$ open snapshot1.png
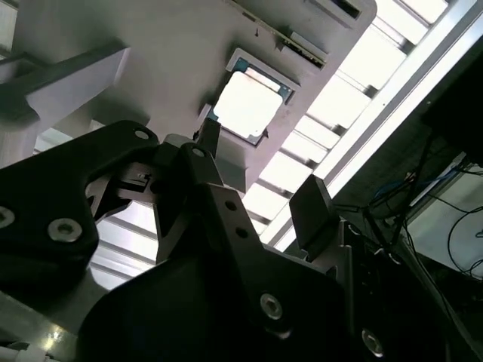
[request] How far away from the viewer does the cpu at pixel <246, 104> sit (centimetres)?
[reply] 22.7cm
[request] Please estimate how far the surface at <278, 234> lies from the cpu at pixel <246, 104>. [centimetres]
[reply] 15.8cm
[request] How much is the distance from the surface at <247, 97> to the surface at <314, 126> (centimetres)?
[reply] 7.1cm
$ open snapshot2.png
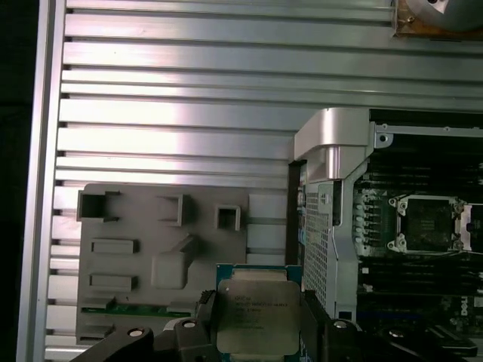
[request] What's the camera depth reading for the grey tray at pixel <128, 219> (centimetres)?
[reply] 39.2cm
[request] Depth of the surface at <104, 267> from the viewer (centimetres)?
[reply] 38.8cm
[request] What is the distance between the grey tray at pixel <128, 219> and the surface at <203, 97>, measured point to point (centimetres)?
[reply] 19.0cm
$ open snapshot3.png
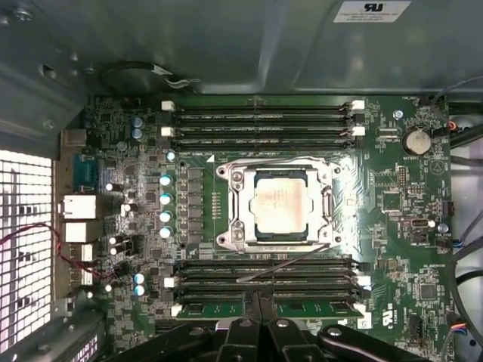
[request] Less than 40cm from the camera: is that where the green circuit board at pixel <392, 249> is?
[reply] Yes
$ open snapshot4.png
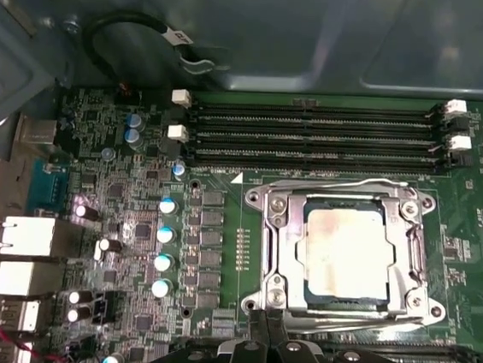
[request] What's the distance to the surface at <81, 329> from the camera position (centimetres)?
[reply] 16.7cm
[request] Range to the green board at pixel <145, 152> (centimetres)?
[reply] 19.1cm
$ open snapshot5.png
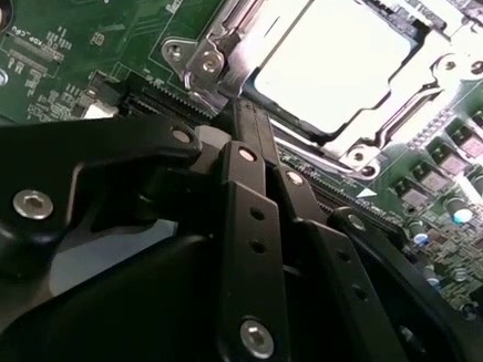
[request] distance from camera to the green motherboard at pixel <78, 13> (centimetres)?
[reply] 14.6cm
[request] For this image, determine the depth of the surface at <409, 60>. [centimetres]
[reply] 15.3cm
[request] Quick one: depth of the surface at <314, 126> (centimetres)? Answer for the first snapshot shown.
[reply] 26.0cm
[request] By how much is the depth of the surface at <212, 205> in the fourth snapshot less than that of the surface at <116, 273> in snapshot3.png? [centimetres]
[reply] 4.6cm
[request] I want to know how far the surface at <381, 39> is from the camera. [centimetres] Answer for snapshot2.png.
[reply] 40.8cm
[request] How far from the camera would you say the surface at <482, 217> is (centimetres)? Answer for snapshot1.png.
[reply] 120.7cm
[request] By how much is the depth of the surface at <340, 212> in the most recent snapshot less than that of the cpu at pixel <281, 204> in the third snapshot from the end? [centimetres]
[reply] 11.0cm
